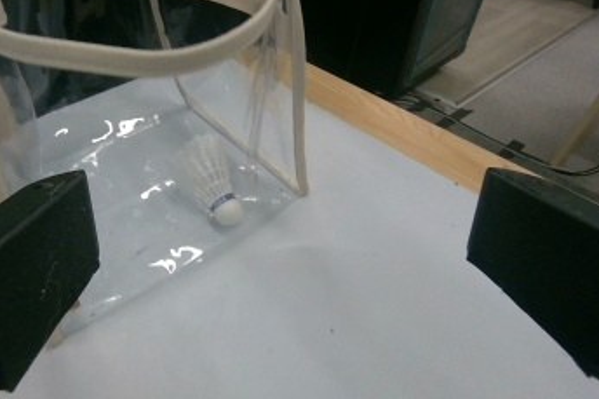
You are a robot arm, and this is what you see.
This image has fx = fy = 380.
Give your best guess for how wide the white shuttlecock is.
Options: 3.0 inches | 1.8 inches
1.8 inches
Guess how far the white shuttlecock is from the lens.
Options: 15.9 inches | 27.9 inches
15.9 inches
